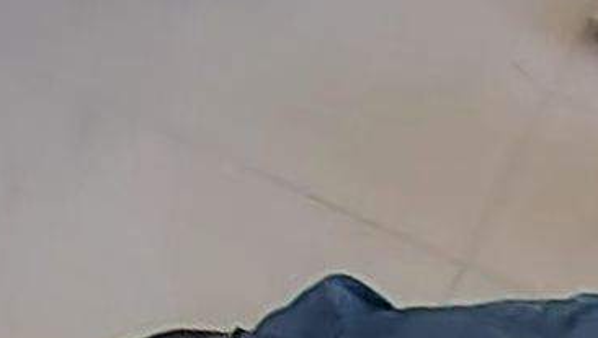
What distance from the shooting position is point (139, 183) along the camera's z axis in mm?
1307

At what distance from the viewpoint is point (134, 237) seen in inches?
51.98

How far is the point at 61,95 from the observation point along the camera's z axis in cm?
129.9

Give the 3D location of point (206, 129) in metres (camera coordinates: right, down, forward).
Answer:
(-0.097, -0.041, 1.292)

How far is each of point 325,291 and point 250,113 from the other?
0.372 m

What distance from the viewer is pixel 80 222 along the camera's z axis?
131.4 centimetres

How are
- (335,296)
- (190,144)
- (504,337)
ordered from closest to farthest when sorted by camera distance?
1. (504,337)
2. (335,296)
3. (190,144)

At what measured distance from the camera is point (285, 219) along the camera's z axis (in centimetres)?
129.4

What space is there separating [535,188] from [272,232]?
28.0 cm

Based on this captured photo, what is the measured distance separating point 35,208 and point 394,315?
0.526m

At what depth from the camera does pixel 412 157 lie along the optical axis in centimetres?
132.1

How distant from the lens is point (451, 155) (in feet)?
4.331

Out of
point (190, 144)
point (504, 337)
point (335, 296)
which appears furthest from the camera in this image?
point (190, 144)

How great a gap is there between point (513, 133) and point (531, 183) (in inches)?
2.21

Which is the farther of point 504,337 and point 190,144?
point 190,144

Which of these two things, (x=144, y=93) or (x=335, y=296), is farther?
(x=144, y=93)

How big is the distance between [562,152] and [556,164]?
0.014m

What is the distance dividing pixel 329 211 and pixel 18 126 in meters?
0.339

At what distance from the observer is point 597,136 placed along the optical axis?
1.319m

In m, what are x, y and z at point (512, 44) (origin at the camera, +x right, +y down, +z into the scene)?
(0.237, -0.139, 1.385)

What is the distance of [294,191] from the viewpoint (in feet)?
4.247

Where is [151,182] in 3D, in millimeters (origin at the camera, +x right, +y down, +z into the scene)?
(-157, 14, 1308)

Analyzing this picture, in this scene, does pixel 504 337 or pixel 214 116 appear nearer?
pixel 504 337
